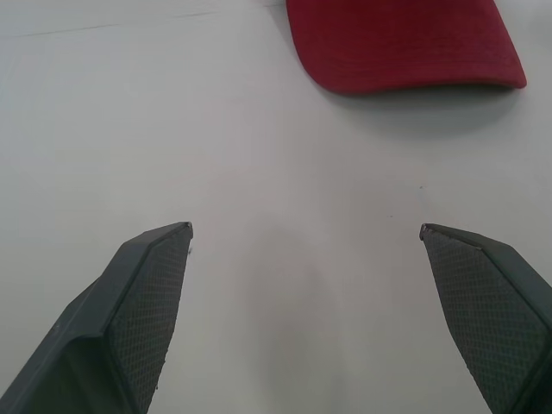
Q1. Checking: how far is point (327,267) from my camera right now?
a) 10.0cm
b) 14.9cm
A1. b

Q2. Checking: how far is point (414,53) from my camera right now?
a) 21.8cm
b) 10.4cm
c) 2.4cm
d) 4.9cm
A2. a

Q3. From where the camera stands, is point (331,288) or point (344,395) closer?
a) point (344,395)
b) point (331,288)
A3. a

